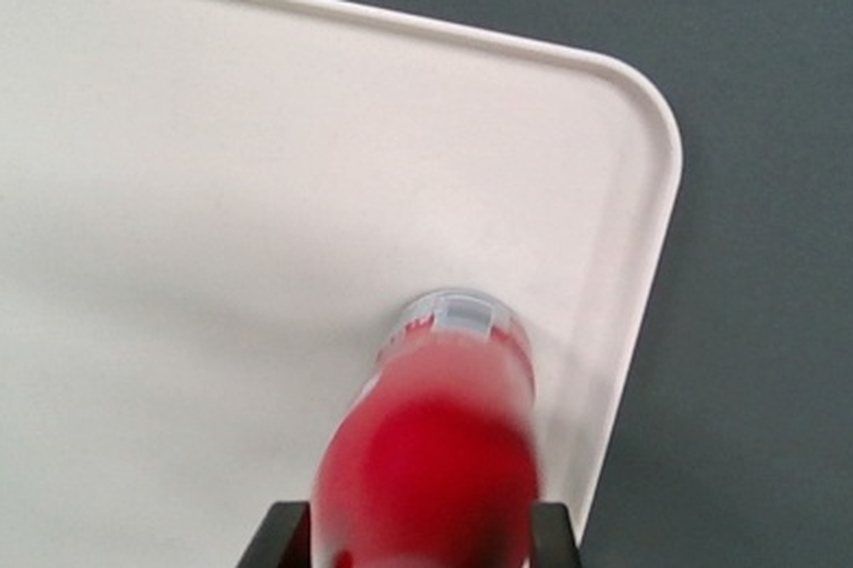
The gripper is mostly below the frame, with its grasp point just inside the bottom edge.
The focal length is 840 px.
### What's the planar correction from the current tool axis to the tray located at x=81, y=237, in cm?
12.0 left; 4.4 up

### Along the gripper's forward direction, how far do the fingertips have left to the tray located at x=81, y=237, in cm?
13.6

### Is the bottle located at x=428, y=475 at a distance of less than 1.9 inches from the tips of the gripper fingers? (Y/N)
Y.

